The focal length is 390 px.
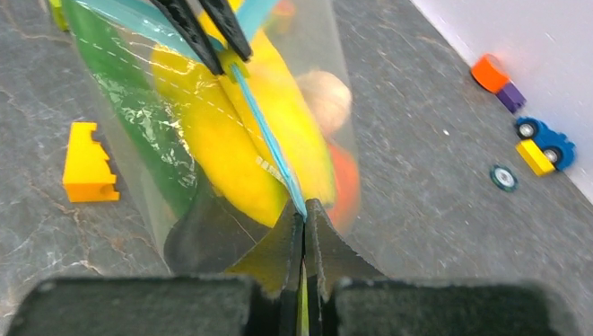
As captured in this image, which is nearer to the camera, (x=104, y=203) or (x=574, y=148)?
(x=104, y=203)

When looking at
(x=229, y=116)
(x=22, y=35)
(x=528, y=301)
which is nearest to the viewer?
(x=528, y=301)

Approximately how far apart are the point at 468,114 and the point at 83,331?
592mm

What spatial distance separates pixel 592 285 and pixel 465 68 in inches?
14.03

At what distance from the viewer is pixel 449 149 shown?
499 millimetres

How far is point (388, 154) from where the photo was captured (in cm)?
46.5

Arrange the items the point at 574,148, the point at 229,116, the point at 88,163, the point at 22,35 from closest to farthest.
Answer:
the point at 229,116 < the point at 88,163 < the point at 22,35 < the point at 574,148

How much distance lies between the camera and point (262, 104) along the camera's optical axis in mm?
157

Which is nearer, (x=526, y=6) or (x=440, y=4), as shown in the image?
(x=526, y=6)

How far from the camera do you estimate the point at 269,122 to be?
0.514 feet

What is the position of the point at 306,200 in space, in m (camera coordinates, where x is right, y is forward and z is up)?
(0.004, 0.137, -0.011)

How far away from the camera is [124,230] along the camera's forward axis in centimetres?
33.5

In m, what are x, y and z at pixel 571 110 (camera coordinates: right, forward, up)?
(0.396, 0.539, 0.083)

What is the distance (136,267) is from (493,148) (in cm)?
46.3

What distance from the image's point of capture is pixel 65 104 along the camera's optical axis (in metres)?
0.39

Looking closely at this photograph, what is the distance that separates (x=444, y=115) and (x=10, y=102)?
50.8 cm

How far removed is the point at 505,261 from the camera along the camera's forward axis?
42.0 cm

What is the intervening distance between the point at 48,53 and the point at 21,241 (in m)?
0.22

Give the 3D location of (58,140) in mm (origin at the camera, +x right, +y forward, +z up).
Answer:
(-221, 366, 26)

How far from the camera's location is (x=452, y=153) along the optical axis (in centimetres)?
49.7

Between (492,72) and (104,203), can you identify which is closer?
(104,203)

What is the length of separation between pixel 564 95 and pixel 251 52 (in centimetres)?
56.9

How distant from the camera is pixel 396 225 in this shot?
0.41m
